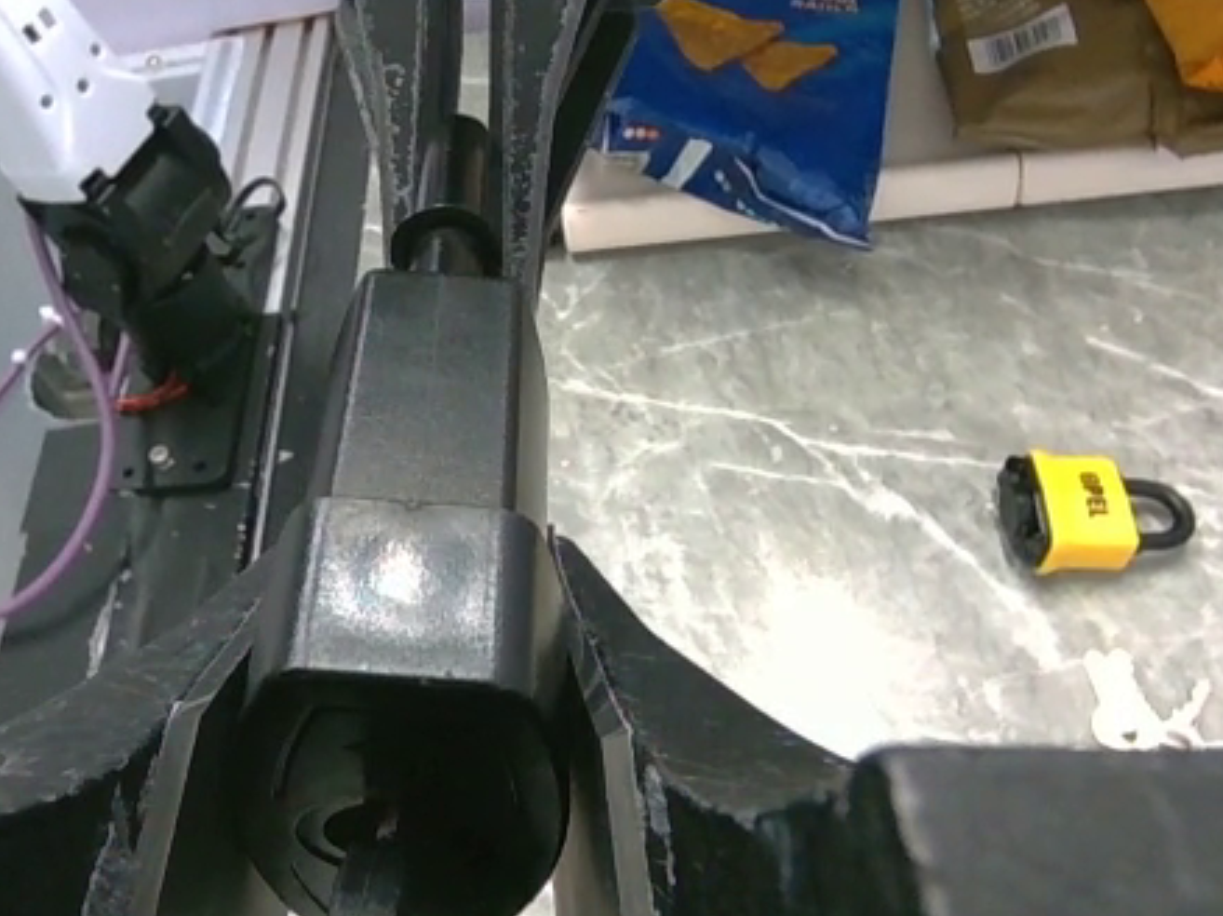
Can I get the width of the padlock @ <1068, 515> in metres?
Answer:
0.05
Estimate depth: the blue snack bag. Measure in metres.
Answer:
0.54
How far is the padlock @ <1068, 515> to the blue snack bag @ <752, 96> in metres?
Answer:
0.25
